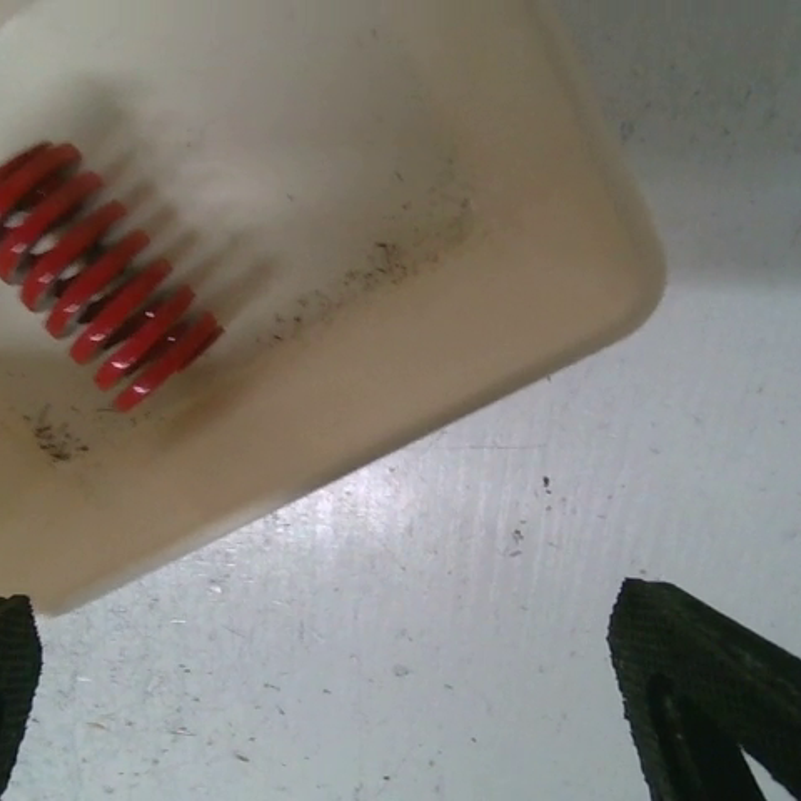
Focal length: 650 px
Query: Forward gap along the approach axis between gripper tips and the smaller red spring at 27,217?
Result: About 5.7 cm
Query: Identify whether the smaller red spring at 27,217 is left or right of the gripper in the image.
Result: Left
